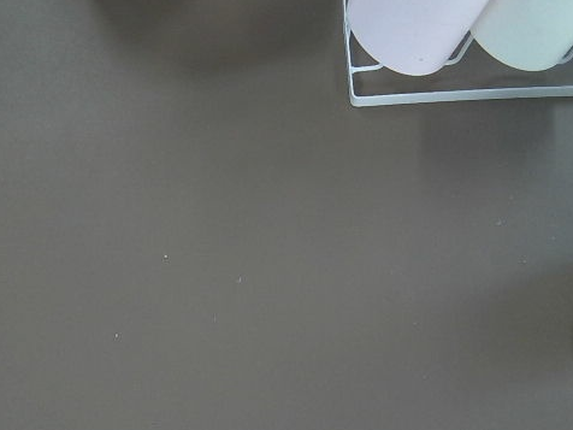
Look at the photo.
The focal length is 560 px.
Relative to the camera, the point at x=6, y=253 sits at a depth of 418 mm.
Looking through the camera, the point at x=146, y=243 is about 418 mm away.
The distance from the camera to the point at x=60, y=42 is 464 mm.
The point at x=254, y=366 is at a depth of 392 mm.
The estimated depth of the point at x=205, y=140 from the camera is 438 mm.
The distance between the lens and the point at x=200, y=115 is 444 mm.
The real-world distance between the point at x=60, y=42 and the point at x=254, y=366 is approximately 304 mm.
